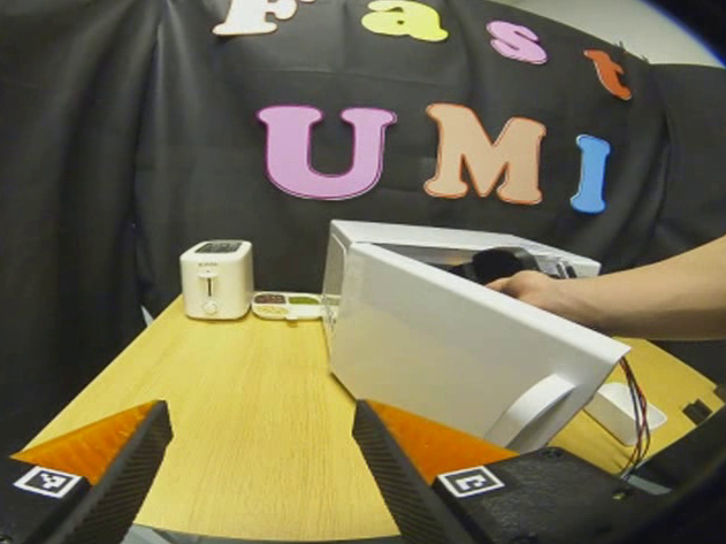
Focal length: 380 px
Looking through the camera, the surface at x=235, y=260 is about 0.625 m away.
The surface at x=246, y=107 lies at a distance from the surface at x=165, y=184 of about 0.270 m.
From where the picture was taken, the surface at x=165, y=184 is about 0.702 m away.
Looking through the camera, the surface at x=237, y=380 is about 0.475 m away.
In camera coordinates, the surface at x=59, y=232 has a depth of 0.482 m.
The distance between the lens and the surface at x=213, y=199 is 0.756 m.
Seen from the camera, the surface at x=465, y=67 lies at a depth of 0.774 m.
